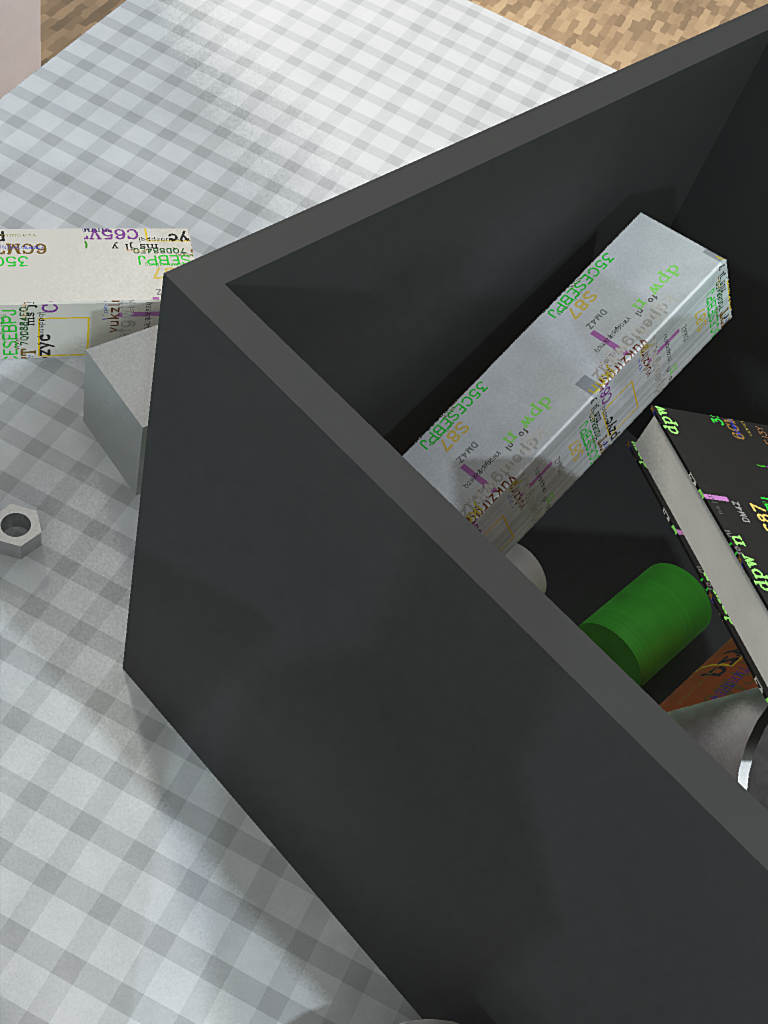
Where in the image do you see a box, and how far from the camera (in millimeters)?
(575,379), 448 millimeters

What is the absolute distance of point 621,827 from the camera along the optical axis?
291 millimetres

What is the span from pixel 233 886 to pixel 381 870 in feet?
0.25

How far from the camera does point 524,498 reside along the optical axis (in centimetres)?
45.1

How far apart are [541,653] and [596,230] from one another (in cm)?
26.2

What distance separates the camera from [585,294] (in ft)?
1.52

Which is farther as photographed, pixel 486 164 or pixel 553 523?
pixel 553 523

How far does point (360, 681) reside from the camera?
0.35 m

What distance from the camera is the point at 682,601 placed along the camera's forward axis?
53.0cm

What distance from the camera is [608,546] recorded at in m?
0.59

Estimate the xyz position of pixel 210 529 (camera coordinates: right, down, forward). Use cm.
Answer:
(-5.4, 0.5, 37.5)

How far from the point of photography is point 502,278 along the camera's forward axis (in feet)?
1.50

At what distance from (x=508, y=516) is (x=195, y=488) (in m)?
0.13

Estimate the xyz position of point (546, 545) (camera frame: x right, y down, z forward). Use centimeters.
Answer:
(7.7, 1.6, 57.8)

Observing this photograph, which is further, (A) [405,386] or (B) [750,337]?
(B) [750,337]

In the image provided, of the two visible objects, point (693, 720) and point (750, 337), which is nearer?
point (693, 720)

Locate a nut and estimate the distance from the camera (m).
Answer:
[23, 521], 0.520 m

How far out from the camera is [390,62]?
786 mm

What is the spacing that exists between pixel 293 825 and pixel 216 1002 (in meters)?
0.07
